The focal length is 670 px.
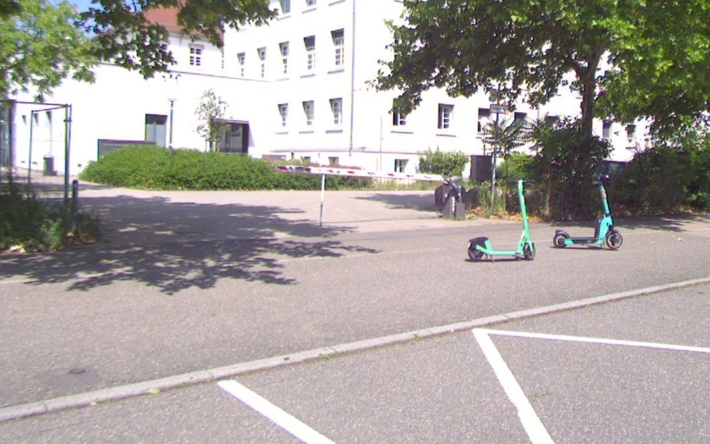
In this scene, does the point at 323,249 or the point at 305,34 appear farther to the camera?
the point at 305,34

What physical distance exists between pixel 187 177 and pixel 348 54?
11558 millimetres

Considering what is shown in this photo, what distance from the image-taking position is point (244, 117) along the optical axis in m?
36.6

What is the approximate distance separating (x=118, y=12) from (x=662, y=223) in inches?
490

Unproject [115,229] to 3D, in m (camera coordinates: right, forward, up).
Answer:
(-3.87, 11.27, -0.10)

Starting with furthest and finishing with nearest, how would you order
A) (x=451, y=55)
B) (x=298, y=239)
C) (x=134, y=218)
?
(x=451, y=55), (x=134, y=218), (x=298, y=239)

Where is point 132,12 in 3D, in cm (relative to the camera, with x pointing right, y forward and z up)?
(-420, 1290, 384)

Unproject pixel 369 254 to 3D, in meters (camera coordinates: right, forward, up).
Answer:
(0.22, 9.52, -0.43)

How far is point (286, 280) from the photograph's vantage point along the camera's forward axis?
7.55m

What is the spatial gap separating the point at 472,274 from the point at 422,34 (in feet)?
37.6

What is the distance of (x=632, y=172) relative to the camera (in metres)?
17.8

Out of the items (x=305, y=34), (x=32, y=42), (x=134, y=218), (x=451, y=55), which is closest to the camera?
(x=134, y=218)

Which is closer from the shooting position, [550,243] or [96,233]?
[96,233]

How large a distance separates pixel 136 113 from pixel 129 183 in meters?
10.3

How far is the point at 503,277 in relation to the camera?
810 centimetres

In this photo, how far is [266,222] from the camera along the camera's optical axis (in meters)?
13.0

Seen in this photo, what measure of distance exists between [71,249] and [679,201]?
17016mm

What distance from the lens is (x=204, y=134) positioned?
35.4m

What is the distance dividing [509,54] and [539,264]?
8.99m

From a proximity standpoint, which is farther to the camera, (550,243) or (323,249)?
(550,243)

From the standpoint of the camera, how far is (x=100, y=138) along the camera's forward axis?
29329 millimetres

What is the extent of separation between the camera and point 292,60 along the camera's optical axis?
35526mm

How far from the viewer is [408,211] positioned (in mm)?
16092
